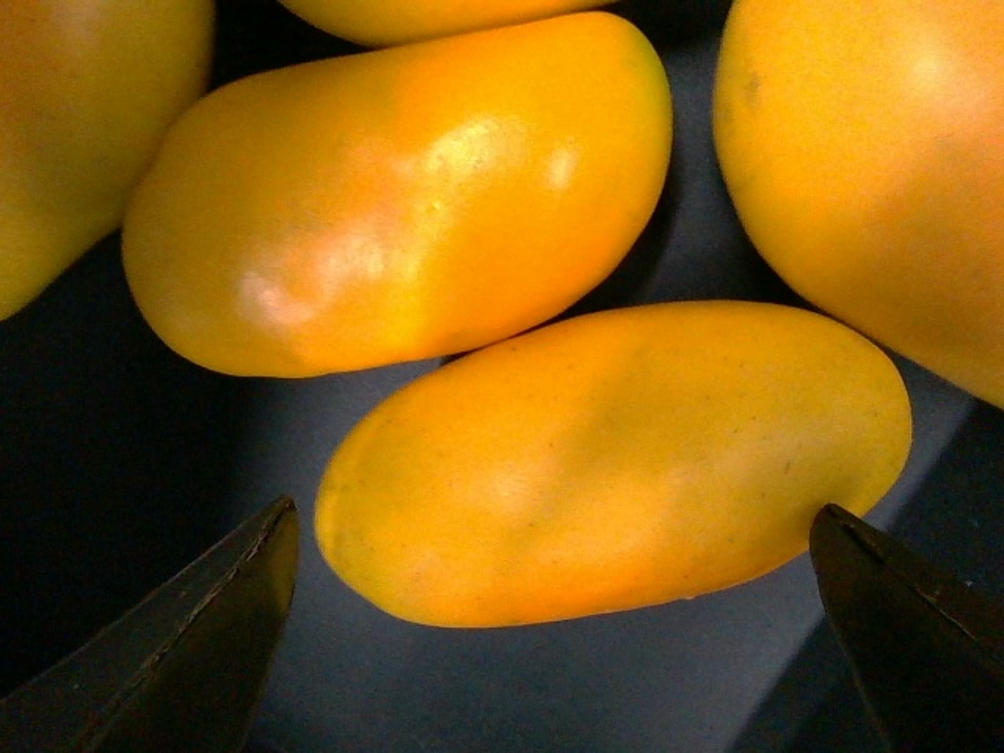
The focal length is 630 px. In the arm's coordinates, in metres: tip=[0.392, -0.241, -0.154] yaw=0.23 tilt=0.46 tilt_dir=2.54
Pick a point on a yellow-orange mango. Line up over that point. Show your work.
Yellow-orange mango: at (612, 461)
Spot straight below the gripper: (551, 524)
Gap right in the image ≈ 0.009 m
Gap up in the image ≈ 0.010 m
Image right, in the arm's axes = (cos(yaw), sin(yaw)) = (cos(0.23), sin(0.23)) = (0.974, 0.228)
Image up, in the arm's axes = (-sin(yaw), cos(yaw)) = (-0.228, 0.974)
Move = gap right × image right + gap up × image up = 0.009 × (0.974, 0.228) + 0.010 × (-0.228, 0.974) = (0.006, 0.012) m
New position = tip + move = (0.392, -0.241) + (0.006, 0.012) = (0.398, -0.229) m
Distance to move = √(0.006² + 0.012²) = 0.013 m
Lined up before the move (within 0.02 m)? 0.013 < 0.02, so yes
